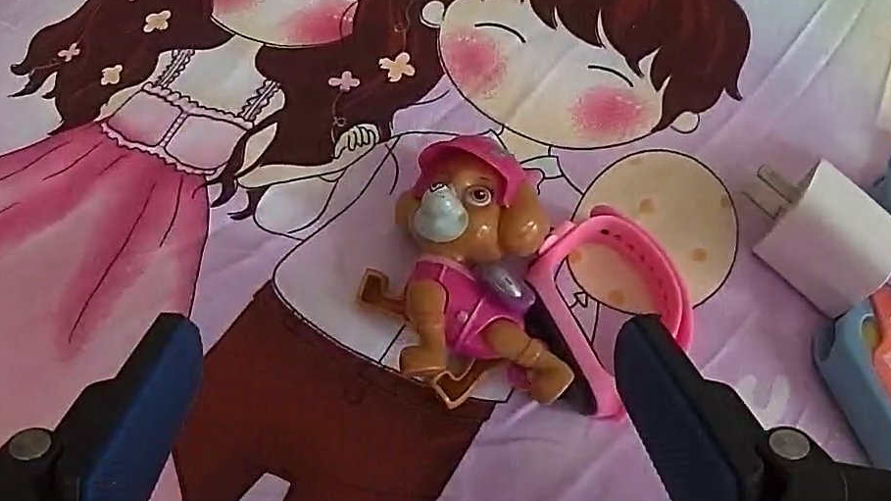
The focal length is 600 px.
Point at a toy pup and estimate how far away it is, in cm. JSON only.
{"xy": [469, 210], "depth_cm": 16.9}
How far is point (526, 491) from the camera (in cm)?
14.8
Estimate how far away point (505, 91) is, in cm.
22.2
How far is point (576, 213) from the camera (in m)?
0.199
